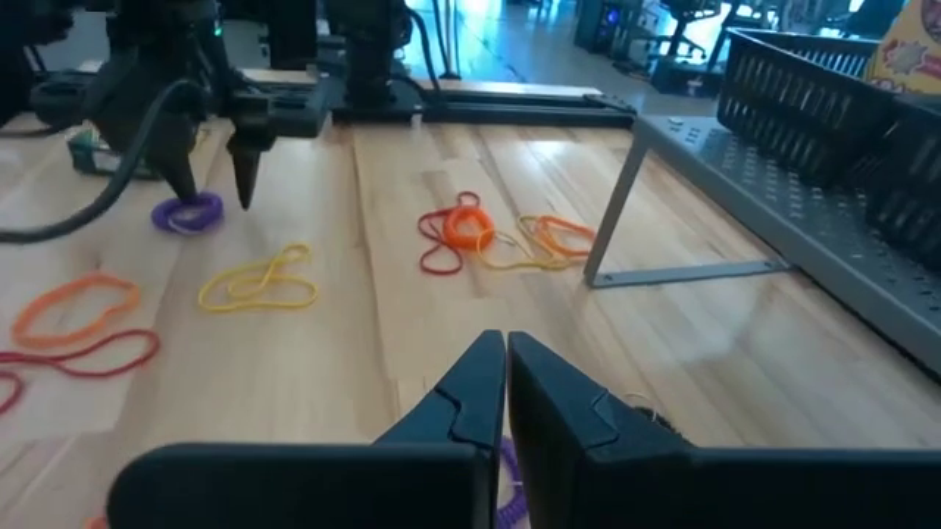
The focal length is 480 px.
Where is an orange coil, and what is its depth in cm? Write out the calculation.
Position in the image: (465, 213)
Edge pixels: (443, 228), (493, 228)
Span in the image = 493 - 443 = 50 px
Actual span ~ 4.4 cm
Depth = focal length * actual span / span in the image = 480 * 4.4 / 50 = 42.2 cm
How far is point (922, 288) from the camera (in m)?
0.180
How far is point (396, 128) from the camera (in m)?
0.581
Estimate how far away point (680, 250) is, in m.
0.442
